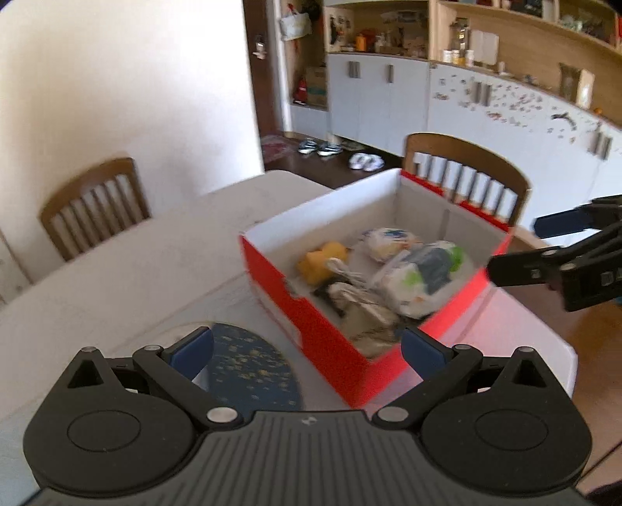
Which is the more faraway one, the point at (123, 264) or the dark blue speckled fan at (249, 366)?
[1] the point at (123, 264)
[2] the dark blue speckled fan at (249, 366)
1
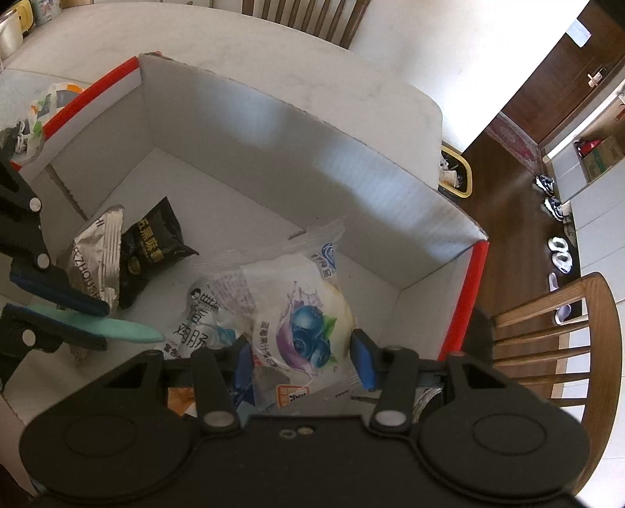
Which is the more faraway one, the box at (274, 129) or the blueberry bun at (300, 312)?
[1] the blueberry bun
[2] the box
2
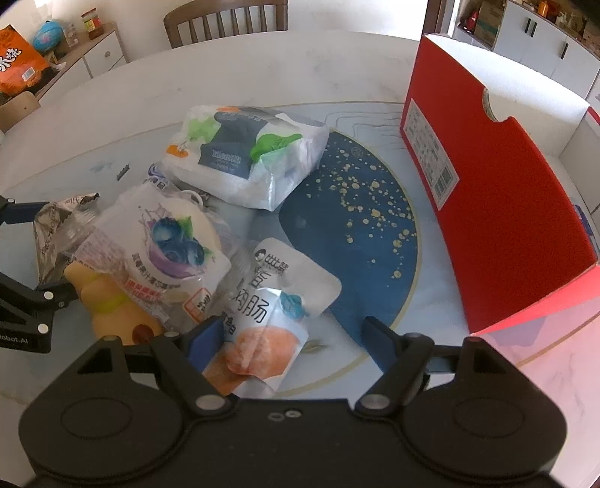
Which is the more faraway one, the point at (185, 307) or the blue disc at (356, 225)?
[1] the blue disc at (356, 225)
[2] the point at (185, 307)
1
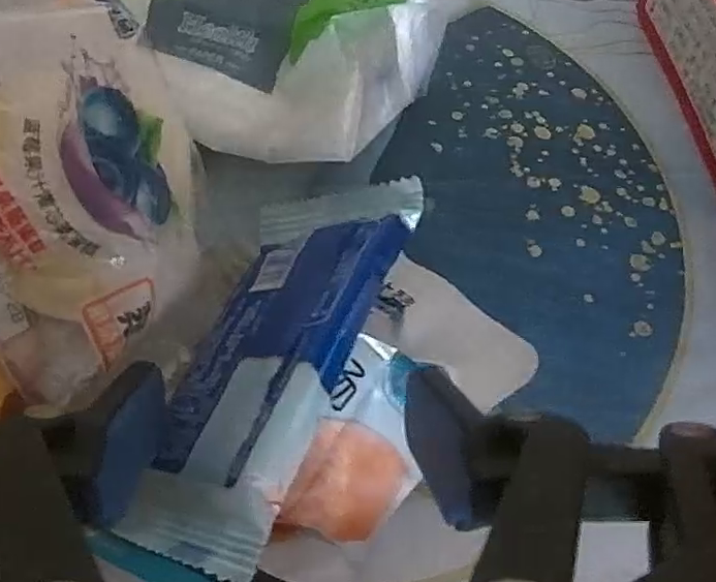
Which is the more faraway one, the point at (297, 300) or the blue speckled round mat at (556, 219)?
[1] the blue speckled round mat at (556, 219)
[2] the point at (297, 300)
1
